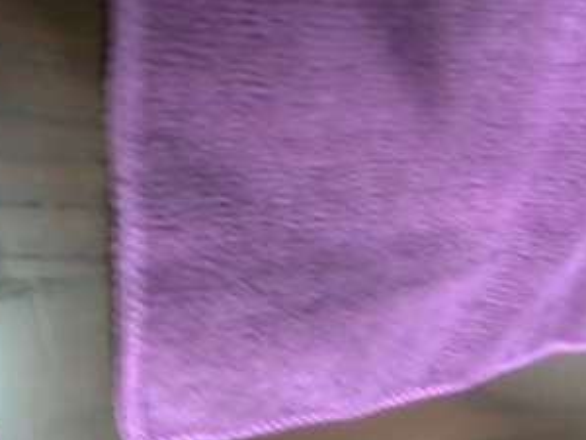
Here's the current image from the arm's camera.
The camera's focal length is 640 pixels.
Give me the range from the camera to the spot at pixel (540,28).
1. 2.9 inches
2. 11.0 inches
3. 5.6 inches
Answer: 3
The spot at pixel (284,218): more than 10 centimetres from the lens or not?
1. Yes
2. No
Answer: 1
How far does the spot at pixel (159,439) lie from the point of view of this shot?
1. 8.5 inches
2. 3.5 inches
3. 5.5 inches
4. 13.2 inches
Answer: 3
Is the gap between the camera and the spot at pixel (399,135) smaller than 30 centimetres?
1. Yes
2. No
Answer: 1
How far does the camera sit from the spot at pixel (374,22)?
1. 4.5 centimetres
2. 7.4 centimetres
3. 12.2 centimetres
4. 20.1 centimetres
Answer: 3
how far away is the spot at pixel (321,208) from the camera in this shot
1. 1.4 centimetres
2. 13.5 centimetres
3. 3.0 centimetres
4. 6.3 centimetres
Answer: 2
